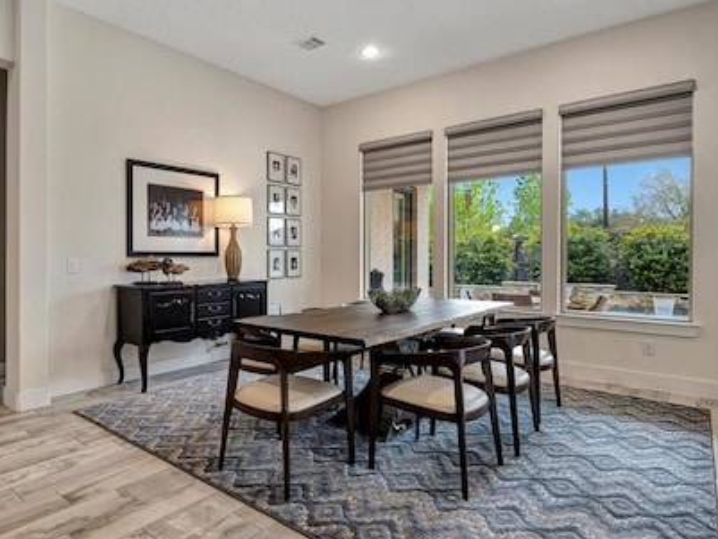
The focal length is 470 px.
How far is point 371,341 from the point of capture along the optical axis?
2.36 meters

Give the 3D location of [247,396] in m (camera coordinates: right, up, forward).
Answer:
(-0.58, -0.65, 2.39)

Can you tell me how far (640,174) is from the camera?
172 inches

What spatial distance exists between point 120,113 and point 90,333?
6.30 feet

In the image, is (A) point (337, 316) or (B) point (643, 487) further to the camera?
(A) point (337, 316)

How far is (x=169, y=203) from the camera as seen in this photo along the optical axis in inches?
169

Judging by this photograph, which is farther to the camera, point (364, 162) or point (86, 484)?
point (364, 162)

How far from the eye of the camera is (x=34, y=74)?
319 cm

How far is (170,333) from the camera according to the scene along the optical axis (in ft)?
12.5

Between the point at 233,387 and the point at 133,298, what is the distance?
1.85 metres

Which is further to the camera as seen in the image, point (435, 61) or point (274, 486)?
point (435, 61)

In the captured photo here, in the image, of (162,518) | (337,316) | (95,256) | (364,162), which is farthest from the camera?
(364,162)

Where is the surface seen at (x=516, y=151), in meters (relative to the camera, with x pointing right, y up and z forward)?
(1.49, 1.16, 4.84)

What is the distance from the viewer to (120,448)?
8.63 ft

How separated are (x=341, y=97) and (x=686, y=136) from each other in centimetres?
346

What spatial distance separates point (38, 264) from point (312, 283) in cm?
335

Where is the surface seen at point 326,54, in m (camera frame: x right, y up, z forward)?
(-0.34, 2.10, 4.56)

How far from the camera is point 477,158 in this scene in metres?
5.05

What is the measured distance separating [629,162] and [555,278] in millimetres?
1149

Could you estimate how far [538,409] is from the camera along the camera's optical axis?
319cm

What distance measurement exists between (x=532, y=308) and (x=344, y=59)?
303 centimetres

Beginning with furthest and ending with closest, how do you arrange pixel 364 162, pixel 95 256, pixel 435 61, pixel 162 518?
1. pixel 364 162
2. pixel 435 61
3. pixel 95 256
4. pixel 162 518

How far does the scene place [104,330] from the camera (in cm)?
383
